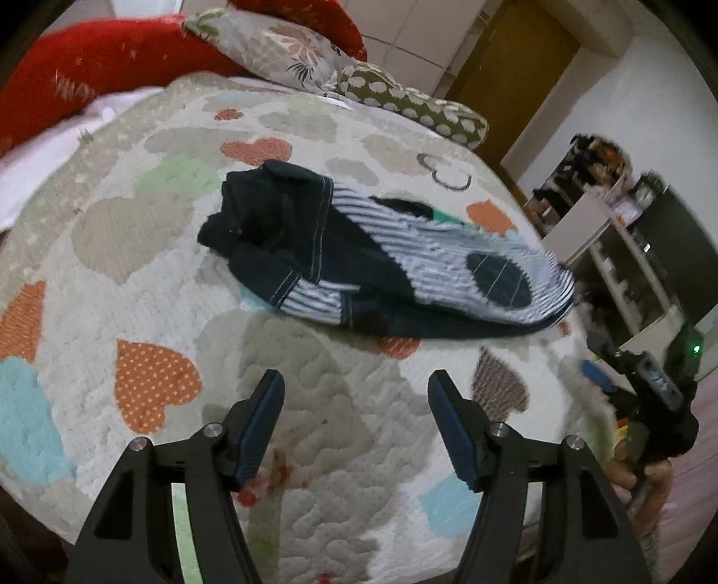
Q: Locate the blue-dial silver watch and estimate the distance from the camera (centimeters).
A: I'd need a view that shows the blue-dial silver watch, and this one doesn't.
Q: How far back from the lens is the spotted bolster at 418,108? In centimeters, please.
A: 56.2 cm
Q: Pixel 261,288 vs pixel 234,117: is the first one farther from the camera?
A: No
